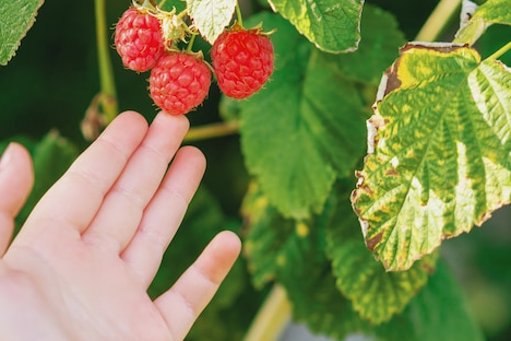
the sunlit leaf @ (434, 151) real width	4 centimetres.
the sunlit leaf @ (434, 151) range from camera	32 centimetres.
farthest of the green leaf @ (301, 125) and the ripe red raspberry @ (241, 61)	The green leaf.
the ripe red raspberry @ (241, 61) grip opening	2 centimetres.
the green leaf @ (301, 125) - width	4 centimetres.
